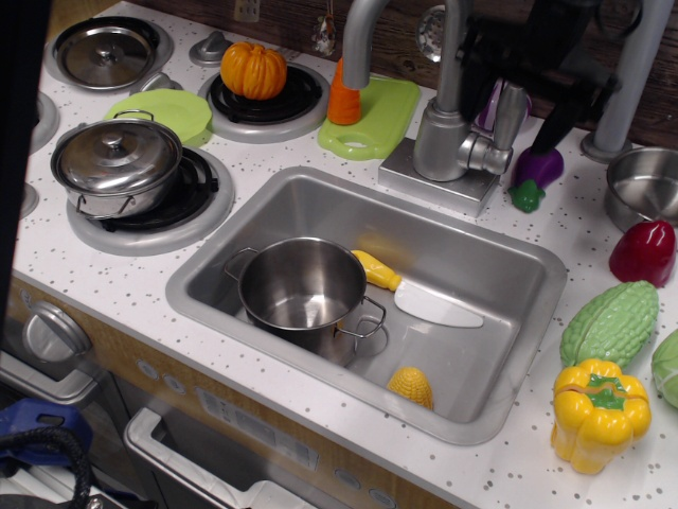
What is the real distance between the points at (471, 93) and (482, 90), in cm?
1.0
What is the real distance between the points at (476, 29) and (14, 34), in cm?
33.0
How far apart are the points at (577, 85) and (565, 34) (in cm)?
4.0
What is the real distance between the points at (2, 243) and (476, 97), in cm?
34.1
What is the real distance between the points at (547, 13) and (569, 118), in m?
0.066
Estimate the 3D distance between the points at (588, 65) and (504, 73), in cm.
5.1
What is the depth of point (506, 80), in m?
0.420
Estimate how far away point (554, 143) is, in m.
0.420
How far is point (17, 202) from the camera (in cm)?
15.3
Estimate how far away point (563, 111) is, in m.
0.401
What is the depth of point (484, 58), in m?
0.412
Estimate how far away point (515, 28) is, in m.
0.411
